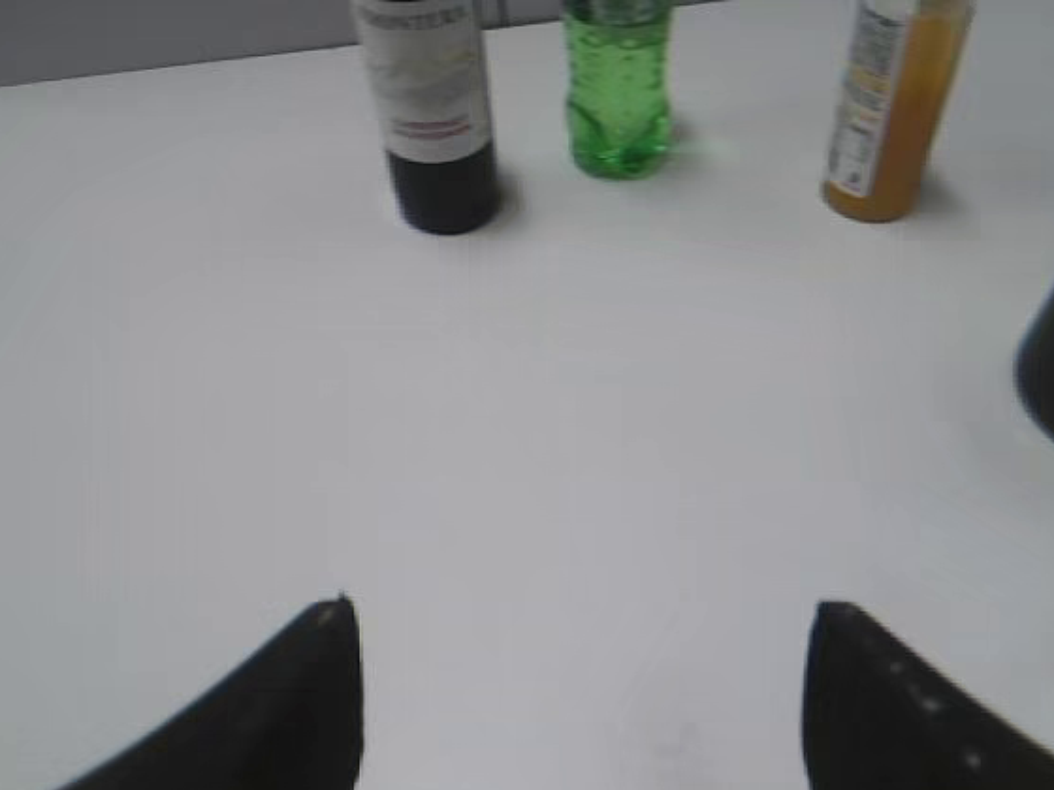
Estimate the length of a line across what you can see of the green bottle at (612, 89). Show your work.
True size ≈ 5.7 cm
Edge pixels: (571, 89), (665, 89)
Size in the image = 665 − 571 = 94 px
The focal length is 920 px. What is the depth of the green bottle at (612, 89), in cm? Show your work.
Distance from the camera = focal length × true size / size in the image = 920 × 5.7 / 94 = 55.8 cm
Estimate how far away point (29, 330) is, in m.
0.518
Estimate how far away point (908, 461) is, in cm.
43.4
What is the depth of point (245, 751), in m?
0.084
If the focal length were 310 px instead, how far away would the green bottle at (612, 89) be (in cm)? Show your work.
Distance from the camera = focal length × true size / size in the image = 310 × 5.7 / 94 = 18.8 cm
